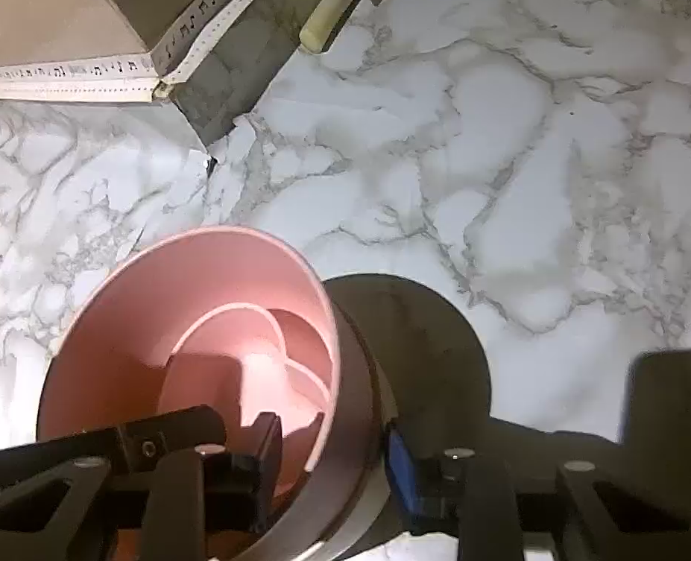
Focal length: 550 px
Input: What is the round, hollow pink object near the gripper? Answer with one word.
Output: Bowl
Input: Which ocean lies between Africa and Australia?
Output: The Indian Ocean lies between Africa and Australia.
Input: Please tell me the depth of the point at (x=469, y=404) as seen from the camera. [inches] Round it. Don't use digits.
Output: Eight inches
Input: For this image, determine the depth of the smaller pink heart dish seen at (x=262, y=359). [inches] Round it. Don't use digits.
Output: Seven inches
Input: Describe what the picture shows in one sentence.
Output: A dark gripper is at the rim of a round pink container with a smaller pink curved shape inside, on a white and grey marbled surface, with part of an object trimmed with musical notes at the top left.
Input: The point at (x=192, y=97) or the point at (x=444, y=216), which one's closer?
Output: The point at (x=444, y=216)
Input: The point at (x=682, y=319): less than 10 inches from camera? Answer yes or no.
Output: Yes
